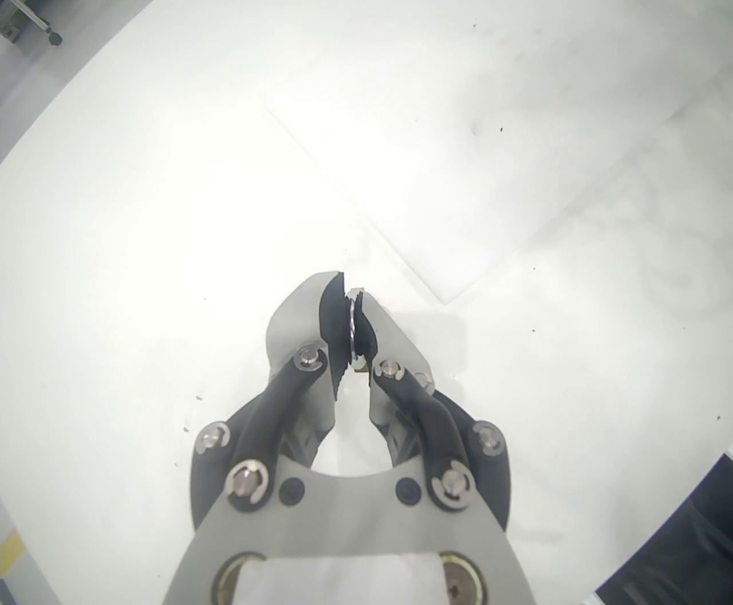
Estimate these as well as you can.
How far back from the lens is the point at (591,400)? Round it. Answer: 15 centimeters.
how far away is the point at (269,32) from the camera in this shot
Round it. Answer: 21 centimeters.
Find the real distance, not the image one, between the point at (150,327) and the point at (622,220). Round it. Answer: 33 centimeters.
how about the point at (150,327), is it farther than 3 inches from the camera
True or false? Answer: True.
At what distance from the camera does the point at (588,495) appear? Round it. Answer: 15 centimeters.
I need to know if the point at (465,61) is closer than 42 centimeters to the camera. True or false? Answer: True.
